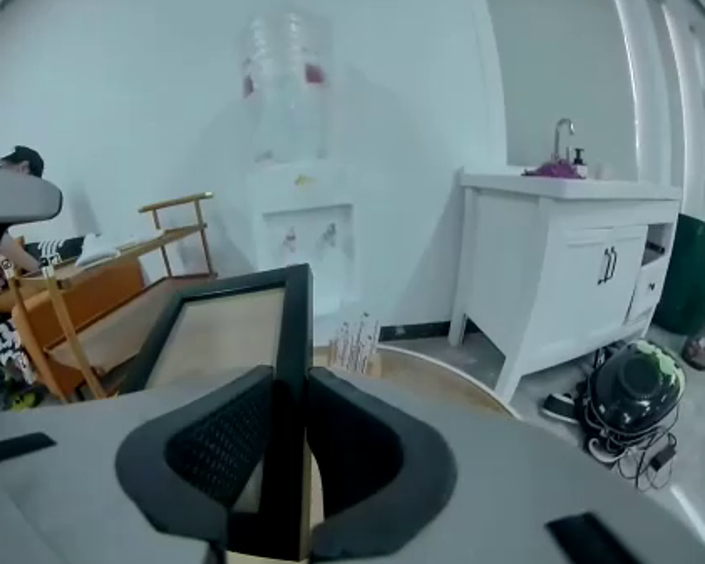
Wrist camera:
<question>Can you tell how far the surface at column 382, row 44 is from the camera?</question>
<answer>Roughly 766 mm</answer>
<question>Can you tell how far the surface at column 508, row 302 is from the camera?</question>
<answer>Roughly 856 mm</answer>
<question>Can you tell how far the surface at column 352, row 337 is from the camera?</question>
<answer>Roughly 480 mm</answer>
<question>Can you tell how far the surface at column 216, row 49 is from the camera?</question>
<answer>Roughly 683 mm</answer>
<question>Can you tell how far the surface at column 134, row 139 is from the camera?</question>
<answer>Roughly 777 mm</answer>
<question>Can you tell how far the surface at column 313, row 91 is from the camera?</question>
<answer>Roughly 544 mm</answer>
